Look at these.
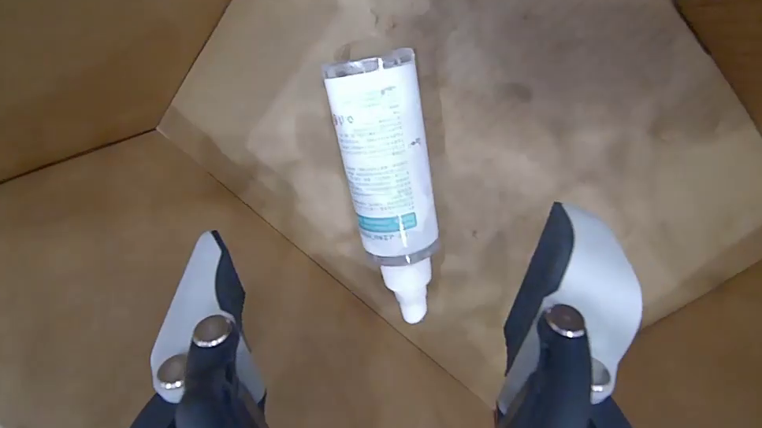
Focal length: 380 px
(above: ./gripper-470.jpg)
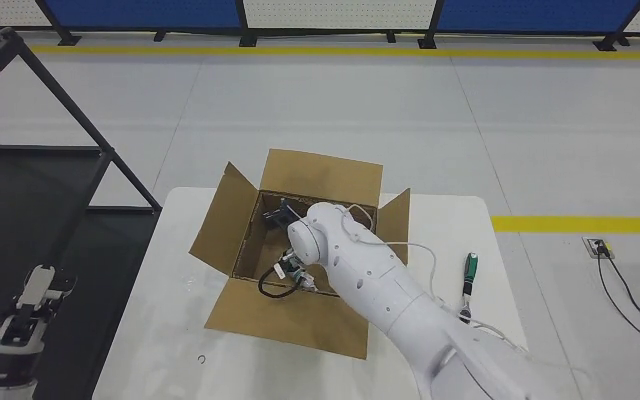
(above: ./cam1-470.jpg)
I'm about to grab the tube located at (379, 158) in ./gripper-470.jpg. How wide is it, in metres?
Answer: 0.038 m wide.
